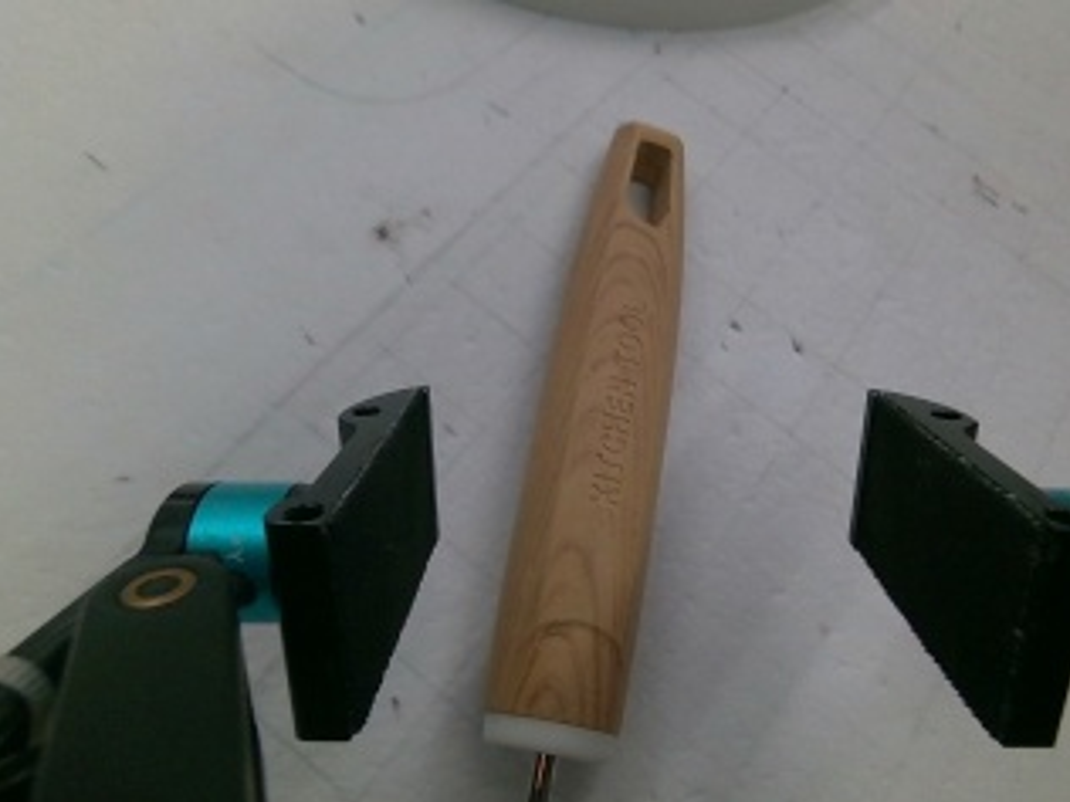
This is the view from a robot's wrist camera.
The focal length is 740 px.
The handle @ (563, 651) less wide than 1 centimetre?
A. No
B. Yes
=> A.
